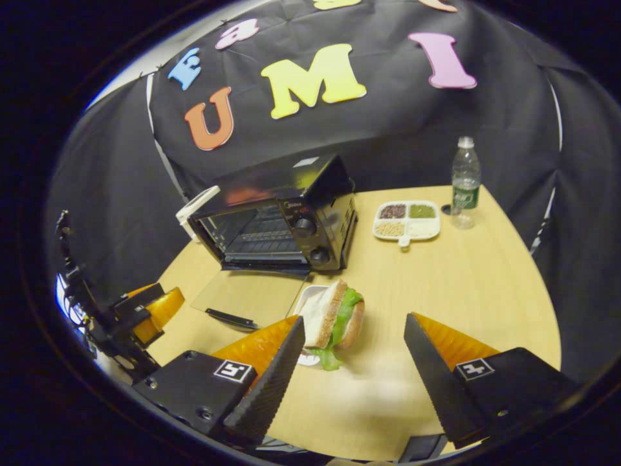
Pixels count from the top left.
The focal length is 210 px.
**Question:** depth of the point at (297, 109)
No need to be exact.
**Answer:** 60cm.

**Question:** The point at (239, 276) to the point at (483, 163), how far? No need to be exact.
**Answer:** 89cm.

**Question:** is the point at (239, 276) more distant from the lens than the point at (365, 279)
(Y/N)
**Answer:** Y.

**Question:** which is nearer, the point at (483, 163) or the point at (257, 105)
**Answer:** The point at (483, 163).

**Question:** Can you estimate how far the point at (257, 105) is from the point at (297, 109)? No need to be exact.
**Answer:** 17cm.

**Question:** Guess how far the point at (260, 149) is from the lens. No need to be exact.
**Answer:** 72cm.

